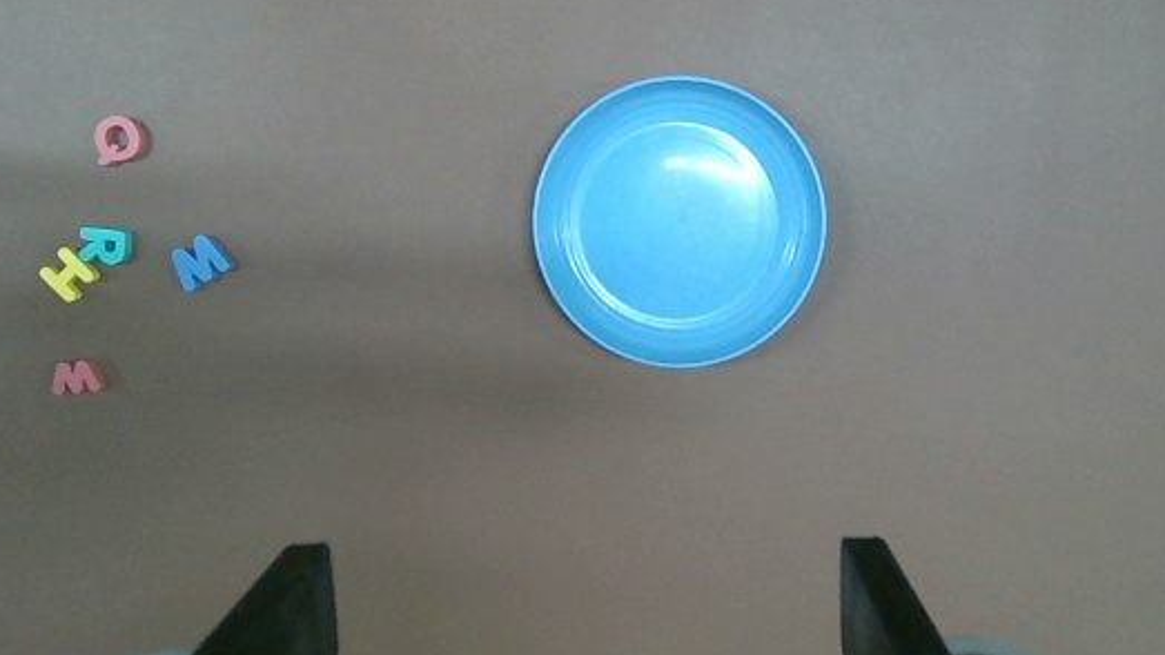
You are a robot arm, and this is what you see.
So how far away from us is the blue plate in this picture, in m? Round it. 0.60m.
Width across the blue plate, please. Report lengths in m. Round it. 0.20m.
